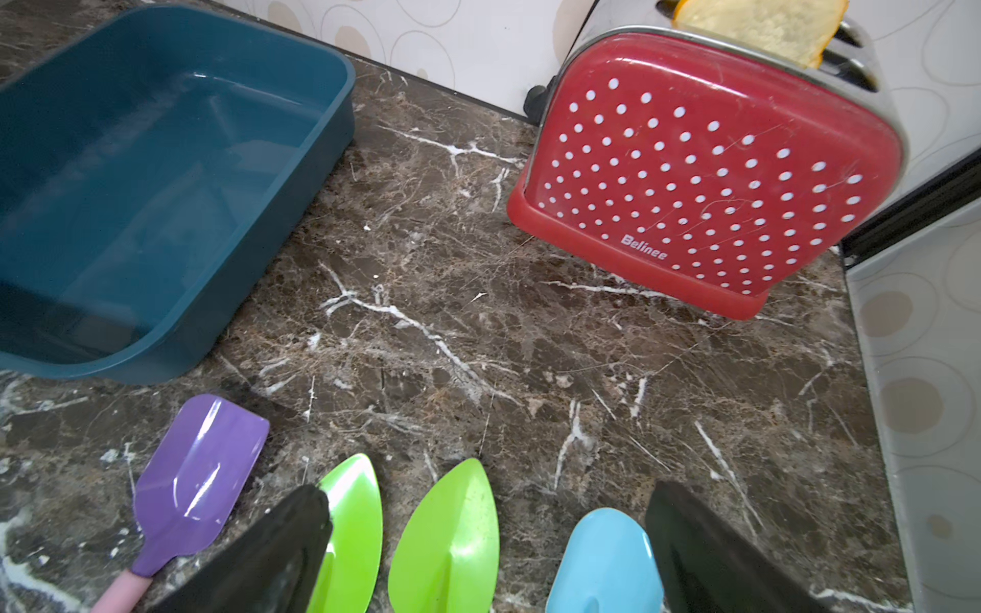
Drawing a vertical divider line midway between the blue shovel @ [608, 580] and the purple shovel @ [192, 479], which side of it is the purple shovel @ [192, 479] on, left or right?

Left

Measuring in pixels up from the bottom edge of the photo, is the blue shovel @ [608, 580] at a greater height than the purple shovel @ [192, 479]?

No

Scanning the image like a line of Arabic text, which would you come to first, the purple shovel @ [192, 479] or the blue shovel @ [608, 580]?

The blue shovel

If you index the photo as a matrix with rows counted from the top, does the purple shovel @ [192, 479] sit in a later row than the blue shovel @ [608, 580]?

No

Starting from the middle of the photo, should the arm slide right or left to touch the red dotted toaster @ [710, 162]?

Right

